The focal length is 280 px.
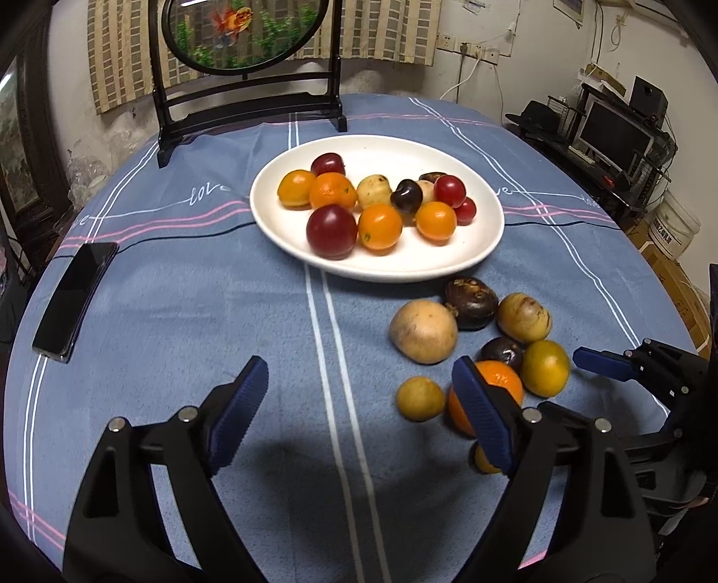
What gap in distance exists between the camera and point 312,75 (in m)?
0.405

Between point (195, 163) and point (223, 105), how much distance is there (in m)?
0.160

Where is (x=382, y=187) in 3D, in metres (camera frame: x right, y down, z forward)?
(0.022, -0.090, 0.244)

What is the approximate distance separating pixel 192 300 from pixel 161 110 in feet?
1.411

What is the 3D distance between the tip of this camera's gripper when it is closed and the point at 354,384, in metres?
0.047

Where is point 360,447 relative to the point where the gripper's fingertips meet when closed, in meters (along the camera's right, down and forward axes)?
(0.001, 0.060, 0.010)

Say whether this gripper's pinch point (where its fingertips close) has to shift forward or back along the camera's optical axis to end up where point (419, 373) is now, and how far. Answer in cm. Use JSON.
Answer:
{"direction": "forward", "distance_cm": 4.2}

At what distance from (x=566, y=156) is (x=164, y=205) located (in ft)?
4.287

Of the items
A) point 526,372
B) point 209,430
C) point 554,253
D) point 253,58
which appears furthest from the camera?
point 253,58

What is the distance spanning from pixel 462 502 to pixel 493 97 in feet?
5.035

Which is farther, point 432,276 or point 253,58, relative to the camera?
point 253,58

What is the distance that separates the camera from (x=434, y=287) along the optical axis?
21.9cm

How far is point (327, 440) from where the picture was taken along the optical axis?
142 millimetres

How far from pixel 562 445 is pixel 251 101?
1.956ft

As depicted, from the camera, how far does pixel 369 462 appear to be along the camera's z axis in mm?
135

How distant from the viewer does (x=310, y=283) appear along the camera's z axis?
21.7 cm

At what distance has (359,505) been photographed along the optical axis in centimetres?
11.7

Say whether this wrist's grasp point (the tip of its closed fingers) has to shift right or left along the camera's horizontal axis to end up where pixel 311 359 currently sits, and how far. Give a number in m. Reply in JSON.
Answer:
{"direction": "left", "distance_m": 0.031}

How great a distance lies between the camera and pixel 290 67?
0.826 metres

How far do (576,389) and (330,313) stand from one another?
21.2 centimetres

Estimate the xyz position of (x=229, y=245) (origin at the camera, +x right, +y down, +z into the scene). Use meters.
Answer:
(-0.122, -0.037, 0.239)

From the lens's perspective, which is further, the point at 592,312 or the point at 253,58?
the point at 253,58

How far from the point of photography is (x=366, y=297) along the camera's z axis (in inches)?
8.25

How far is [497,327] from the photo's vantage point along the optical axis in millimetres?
197

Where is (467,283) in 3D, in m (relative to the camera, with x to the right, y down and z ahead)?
(0.083, -0.001, 0.200)

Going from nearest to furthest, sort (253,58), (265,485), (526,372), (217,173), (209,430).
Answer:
(209,430), (265,485), (526,372), (217,173), (253,58)

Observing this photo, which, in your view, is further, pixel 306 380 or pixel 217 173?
pixel 217 173
